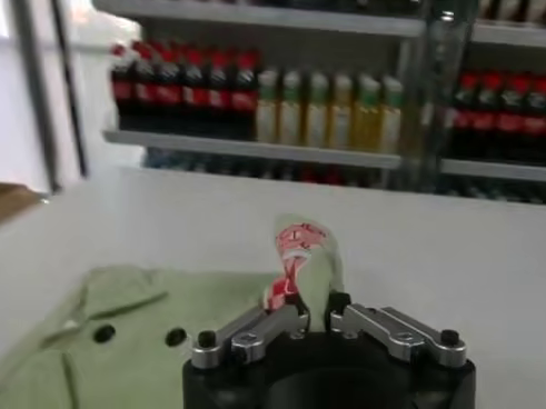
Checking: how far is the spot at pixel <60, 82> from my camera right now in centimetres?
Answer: Approximately 175.1 cm
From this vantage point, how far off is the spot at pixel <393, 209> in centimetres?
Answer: Approximately 55.0 cm
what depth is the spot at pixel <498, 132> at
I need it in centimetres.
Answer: Approximately 101.6 cm
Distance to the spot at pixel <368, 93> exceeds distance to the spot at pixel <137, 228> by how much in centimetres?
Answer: Approximately 56.0 cm
